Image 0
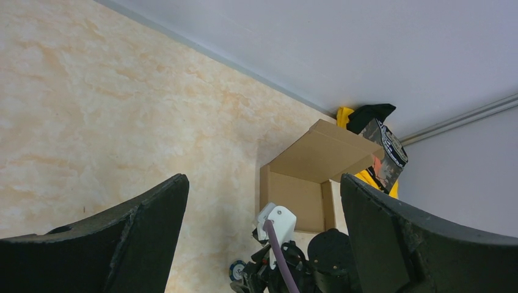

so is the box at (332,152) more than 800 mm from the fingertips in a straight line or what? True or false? false
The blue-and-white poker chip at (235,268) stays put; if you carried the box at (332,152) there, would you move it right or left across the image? left
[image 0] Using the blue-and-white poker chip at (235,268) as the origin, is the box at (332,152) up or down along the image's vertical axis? up
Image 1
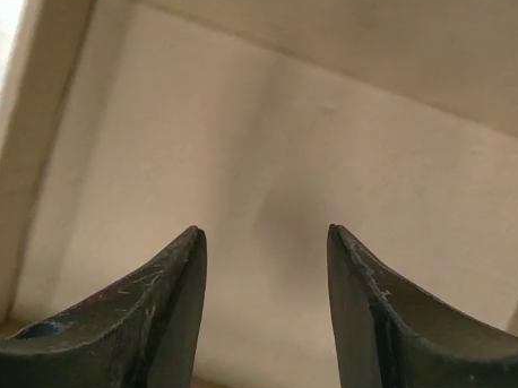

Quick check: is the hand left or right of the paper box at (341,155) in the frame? left
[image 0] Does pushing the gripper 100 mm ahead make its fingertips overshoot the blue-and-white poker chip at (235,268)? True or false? true
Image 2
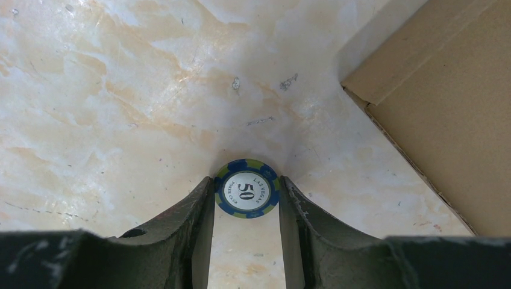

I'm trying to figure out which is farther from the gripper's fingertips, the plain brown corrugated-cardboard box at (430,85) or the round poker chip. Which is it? the plain brown corrugated-cardboard box
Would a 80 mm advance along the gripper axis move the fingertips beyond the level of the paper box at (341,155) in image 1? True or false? true
